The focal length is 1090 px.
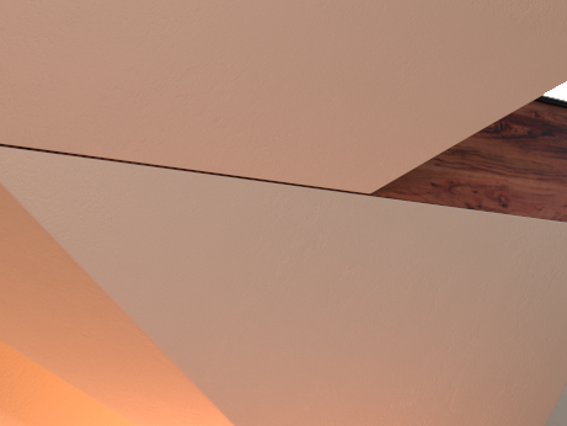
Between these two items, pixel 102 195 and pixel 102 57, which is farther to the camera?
pixel 102 195

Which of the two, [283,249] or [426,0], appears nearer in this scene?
[426,0]

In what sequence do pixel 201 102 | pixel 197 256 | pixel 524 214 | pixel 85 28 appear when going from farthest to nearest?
pixel 524 214 > pixel 197 256 > pixel 201 102 > pixel 85 28

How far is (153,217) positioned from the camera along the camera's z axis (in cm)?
232

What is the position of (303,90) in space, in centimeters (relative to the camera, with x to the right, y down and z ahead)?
(4, -25, 229)

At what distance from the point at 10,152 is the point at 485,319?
1652 millimetres

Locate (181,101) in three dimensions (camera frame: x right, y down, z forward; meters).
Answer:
(-0.20, -0.22, 2.15)

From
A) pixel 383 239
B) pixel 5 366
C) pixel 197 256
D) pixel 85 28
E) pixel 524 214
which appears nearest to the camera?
pixel 85 28

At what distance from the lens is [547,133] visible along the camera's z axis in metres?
3.29

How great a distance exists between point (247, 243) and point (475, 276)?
840 millimetres

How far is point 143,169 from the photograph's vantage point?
7.37ft

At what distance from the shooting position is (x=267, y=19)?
2.09m

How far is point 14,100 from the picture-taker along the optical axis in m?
1.96

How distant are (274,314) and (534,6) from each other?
0.91 m

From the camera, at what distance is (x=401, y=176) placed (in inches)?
110

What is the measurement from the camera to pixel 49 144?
208 cm

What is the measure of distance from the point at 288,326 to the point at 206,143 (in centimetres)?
64

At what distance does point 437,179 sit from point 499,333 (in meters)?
0.63

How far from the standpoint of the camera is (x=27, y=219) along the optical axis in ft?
7.04

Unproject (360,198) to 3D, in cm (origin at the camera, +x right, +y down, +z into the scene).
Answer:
(18, -3, 268)

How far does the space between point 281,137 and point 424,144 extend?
421 millimetres

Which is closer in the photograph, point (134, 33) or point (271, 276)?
point (134, 33)

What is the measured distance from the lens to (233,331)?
261 cm
